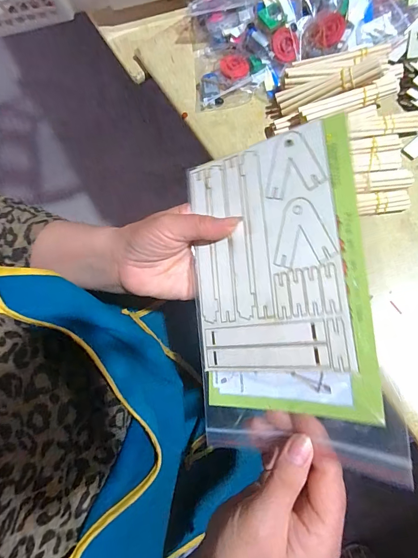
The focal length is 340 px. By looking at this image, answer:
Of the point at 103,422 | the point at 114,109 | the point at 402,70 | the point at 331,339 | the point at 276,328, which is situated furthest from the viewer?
the point at 114,109

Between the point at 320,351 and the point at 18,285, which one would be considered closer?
the point at 320,351

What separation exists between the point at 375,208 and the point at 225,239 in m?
0.152

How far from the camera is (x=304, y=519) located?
0.222 meters

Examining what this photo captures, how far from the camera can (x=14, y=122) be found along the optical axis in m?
1.434

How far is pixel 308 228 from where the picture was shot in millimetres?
238

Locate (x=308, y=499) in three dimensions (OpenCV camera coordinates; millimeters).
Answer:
(67, 144, 227)

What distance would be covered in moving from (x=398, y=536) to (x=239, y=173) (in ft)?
3.243

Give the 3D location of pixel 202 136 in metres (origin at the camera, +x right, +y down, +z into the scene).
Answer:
(-0.005, -0.165, 0.380)

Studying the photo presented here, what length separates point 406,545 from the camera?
78.6cm

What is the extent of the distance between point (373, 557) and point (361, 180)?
3.079 ft

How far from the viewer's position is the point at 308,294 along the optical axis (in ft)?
0.773

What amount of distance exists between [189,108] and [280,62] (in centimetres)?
11.5

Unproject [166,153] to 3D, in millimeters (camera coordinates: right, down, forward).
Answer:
(-168, -526, 1393)

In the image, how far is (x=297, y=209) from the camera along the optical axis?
9.58 inches

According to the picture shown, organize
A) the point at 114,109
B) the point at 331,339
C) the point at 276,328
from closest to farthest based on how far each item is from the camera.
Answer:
the point at 331,339
the point at 276,328
the point at 114,109

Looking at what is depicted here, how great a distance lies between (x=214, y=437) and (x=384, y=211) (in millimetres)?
256

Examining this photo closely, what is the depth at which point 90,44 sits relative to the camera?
3.718 ft

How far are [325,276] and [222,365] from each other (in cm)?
11.5

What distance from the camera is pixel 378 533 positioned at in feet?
2.801

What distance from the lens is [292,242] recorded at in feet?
0.807

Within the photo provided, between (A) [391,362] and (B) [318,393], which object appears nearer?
(B) [318,393]

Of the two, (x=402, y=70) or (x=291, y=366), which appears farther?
(x=402, y=70)
